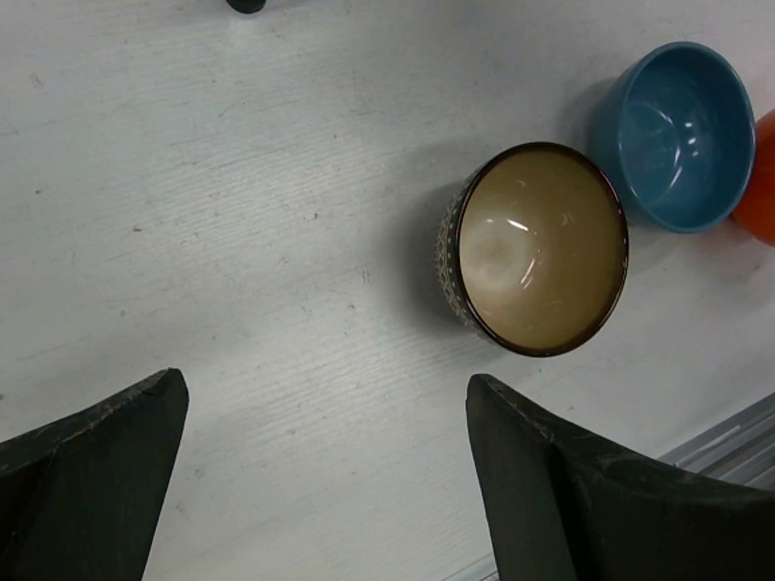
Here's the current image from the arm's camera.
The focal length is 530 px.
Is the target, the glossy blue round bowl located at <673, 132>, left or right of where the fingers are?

The glossy blue round bowl located at <673, 132>? right.

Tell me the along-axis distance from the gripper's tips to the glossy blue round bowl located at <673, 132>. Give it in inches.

10.2in from the fingertips.

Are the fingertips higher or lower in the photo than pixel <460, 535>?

In the photo, the fingertips appear higher than pixel <460, 535>.

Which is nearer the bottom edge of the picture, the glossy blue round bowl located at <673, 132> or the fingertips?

The fingertips are nearer the bottom of the picture than the glossy blue round bowl located at <673, 132>.

